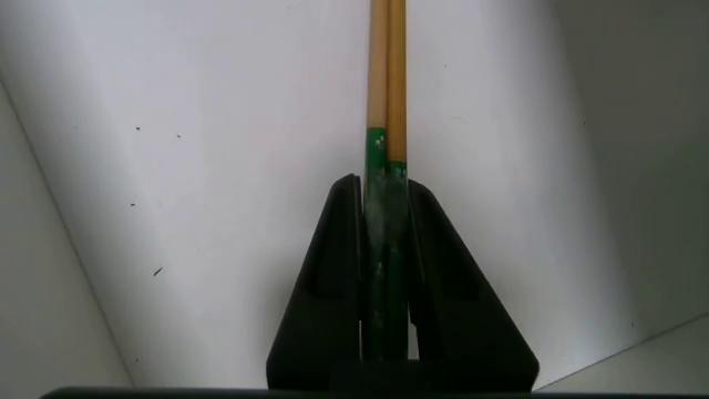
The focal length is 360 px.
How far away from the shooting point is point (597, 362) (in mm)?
186

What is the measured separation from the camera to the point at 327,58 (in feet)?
0.54

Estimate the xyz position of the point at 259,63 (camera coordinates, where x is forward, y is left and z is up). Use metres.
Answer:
(0.160, 0.041, 0.059)

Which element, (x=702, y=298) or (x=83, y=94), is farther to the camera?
(x=702, y=298)

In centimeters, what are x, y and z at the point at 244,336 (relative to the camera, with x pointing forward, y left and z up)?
(16.1, 4.9, -6.2)

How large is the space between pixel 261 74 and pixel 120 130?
6.4cm

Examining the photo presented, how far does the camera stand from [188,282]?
0.516ft

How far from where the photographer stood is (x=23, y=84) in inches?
5.71

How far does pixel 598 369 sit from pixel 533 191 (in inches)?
3.84

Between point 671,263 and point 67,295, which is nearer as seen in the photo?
point 67,295

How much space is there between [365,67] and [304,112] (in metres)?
0.04

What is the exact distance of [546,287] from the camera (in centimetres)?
18.3

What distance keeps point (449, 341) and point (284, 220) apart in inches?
4.11

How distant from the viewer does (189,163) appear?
0.16m

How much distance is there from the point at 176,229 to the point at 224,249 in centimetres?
2.2

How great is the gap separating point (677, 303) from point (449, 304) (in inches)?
7.50

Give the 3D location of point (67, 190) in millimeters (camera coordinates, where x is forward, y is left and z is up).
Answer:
(149, 119, 3)

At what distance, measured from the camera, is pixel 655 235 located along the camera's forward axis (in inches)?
7.42

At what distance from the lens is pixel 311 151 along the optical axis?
0.16 m

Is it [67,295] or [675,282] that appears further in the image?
[675,282]

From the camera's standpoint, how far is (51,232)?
145 millimetres
